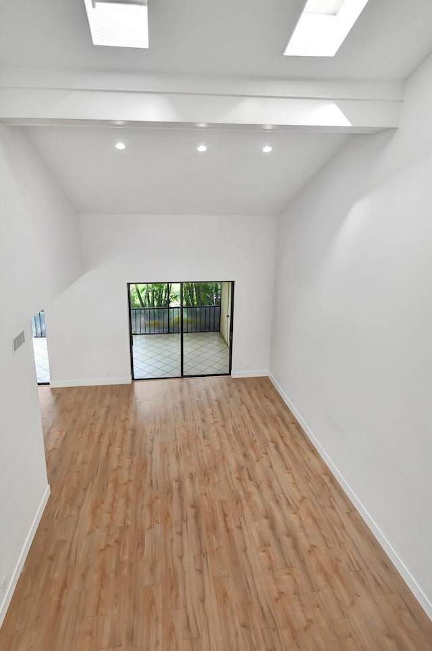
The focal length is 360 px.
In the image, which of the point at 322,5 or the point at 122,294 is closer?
the point at 322,5

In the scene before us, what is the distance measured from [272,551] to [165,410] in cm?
277

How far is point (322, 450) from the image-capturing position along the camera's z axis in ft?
14.6

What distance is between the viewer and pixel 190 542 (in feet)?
10.7

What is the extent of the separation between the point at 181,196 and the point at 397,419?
3.86 meters

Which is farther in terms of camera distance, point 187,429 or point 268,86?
point 187,429

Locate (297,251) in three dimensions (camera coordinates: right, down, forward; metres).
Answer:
(1.19, -1.08, 5.28)

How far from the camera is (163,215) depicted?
578 cm

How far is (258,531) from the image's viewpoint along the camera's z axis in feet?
11.1

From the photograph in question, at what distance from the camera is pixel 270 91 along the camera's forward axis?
2.79 meters

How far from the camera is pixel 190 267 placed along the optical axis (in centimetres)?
612

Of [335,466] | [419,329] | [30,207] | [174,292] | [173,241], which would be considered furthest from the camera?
[174,292]

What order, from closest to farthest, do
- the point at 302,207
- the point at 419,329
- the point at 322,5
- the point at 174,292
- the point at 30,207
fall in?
the point at 322,5
the point at 419,329
the point at 30,207
the point at 302,207
the point at 174,292

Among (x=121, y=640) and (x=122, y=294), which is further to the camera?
(x=122, y=294)

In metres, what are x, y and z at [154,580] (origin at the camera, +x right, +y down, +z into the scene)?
(-0.50, 2.06, 2.91)

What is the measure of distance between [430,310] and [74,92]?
3045mm

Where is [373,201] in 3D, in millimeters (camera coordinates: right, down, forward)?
(1450, -1139, 3312)

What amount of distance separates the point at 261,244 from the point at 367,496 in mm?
4157

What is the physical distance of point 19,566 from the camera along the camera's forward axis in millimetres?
2930

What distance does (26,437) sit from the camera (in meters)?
3.18

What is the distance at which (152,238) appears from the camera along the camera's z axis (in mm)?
5883

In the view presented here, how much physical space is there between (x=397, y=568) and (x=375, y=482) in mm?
668

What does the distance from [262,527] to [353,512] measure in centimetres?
95
